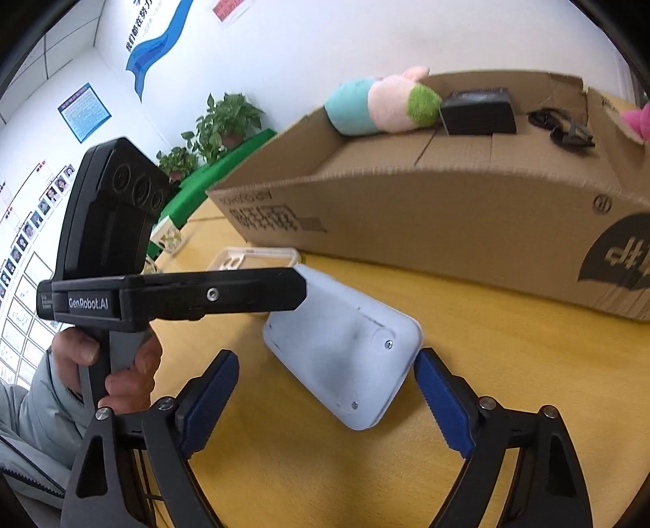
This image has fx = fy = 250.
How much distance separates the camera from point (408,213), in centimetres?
12.5 centimetres.
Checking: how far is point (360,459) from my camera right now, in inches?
4.4 inches.
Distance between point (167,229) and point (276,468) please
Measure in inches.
20.3 inches.
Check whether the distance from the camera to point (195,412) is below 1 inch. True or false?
False.
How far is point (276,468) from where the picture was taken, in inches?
4.9 inches.
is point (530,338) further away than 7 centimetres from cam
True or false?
True.
